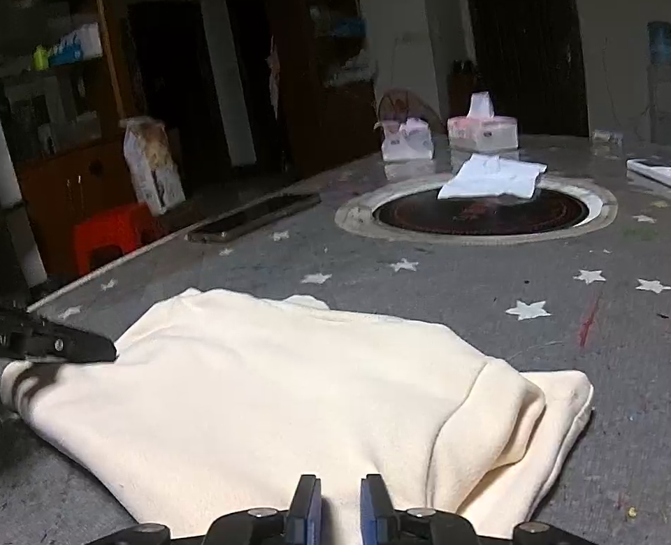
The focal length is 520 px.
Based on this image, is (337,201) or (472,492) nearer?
(472,492)

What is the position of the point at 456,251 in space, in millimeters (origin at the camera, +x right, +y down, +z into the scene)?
(98, -19, 420)

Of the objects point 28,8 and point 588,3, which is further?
point 588,3

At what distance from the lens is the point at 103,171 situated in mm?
2241

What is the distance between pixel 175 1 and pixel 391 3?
2115mm

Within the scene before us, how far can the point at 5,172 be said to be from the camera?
5.861 feet

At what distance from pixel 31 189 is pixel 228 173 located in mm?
3297

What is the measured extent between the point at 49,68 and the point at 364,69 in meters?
2.77

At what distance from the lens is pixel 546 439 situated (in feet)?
0.56

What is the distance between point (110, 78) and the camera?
231.4 centimetres

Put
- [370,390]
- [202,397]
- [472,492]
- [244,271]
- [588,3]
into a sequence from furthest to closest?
[588,3]
[244,271]
[202,397]
[370,390]
[472,492]

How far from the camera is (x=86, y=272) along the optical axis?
1991 millimetres

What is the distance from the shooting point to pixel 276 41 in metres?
3.80

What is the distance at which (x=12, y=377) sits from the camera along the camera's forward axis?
25.4 centimetres

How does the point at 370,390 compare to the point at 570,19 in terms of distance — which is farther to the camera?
the point at 570,19

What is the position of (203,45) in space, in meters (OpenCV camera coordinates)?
(-1.323, -2.387, 4.885)

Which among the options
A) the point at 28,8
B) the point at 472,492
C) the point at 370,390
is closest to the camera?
the point at 472,492

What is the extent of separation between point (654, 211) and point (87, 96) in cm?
261.8

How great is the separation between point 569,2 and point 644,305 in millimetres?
4918

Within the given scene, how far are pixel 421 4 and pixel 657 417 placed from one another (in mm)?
4447

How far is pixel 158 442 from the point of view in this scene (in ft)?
0.60

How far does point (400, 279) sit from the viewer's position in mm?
379

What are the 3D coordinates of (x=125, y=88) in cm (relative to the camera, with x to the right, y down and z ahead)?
(-105.9, -98.4, 241.2)
